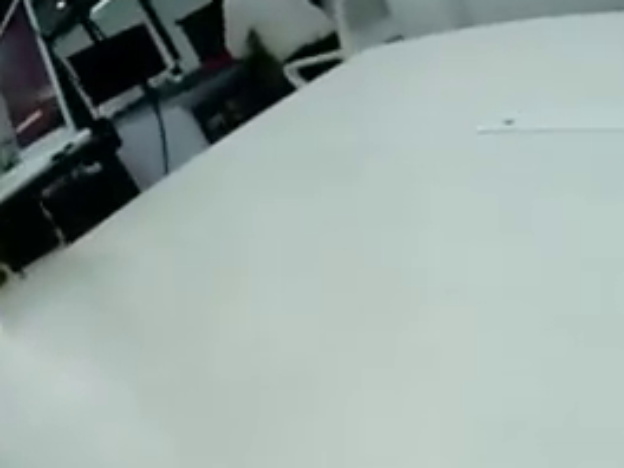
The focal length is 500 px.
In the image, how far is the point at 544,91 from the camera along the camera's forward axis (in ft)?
1.64

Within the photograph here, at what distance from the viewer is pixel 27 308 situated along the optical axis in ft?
1.49

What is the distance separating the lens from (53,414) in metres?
0.27

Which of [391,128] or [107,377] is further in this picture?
[391,128]

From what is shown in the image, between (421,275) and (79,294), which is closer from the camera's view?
(421,275)

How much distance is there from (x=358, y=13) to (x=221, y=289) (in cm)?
175.5

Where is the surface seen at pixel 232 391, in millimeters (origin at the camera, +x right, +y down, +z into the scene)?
(-39, 81, 246)

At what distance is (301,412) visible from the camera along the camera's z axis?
21.9cm

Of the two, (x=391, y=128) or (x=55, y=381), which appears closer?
(x=55, y=381)

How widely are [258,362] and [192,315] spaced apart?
3.45 inches

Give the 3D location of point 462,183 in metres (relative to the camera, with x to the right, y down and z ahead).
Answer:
(0.118, -0.040, 0.373)

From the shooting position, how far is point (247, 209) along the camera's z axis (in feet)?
1.55

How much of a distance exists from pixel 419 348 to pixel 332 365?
0.147 feet

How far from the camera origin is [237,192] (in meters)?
0.53

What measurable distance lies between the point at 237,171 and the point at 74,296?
255mm

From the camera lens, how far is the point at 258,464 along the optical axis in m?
0.20

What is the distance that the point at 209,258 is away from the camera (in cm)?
40.4

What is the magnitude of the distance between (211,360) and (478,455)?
163mm

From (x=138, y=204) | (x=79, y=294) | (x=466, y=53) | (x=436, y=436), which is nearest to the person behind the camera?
(x=436, y=436)

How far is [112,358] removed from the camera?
1.024 ft

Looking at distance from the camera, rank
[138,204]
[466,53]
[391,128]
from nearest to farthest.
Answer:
[391,128], [138,204], [466,53]

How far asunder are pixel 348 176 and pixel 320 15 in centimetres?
181.3

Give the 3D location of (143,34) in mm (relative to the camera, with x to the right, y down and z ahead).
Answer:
(-883, -1171, 2593)
